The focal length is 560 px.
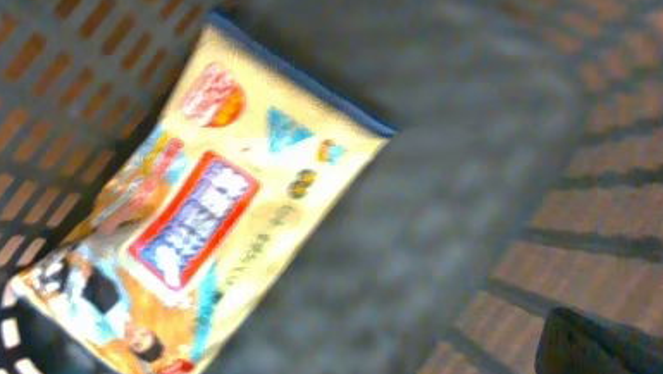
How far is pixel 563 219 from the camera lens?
0.306 m

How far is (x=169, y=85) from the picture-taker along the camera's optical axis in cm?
35.5

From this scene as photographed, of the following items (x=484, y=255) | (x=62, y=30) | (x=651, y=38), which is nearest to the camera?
(x=62, y=30)

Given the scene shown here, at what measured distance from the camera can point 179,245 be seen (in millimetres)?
336

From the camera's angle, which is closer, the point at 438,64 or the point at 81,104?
the point at 81,104

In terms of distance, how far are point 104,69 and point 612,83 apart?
28.2cm

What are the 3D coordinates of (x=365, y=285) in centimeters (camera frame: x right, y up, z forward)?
(2.0, -6.1, 35.9)

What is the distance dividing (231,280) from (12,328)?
0.146 metres

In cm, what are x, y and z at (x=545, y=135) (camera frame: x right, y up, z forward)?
(13.2, 3.3, 36.3)

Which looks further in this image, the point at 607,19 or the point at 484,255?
the point at 484,255

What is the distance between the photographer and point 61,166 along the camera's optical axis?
1.025 ft

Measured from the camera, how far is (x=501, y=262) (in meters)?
0.338

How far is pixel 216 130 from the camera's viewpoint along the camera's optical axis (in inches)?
13.29

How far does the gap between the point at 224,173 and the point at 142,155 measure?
0.053 m

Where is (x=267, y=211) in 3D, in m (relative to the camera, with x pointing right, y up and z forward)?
(-0.040, -0.014, 0.341)

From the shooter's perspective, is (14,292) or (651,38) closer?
(651,38)

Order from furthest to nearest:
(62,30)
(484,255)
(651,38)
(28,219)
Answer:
(484,255) → (28,219) → (651,38) → (62,30)

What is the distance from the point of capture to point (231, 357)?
35.7cm

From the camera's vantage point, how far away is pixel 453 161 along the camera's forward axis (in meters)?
0.364

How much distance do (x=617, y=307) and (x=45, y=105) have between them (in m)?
0.268

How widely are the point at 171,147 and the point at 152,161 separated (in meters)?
0.015

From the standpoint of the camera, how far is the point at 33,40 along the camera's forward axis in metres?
0.234

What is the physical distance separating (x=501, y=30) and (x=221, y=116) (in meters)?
0.186
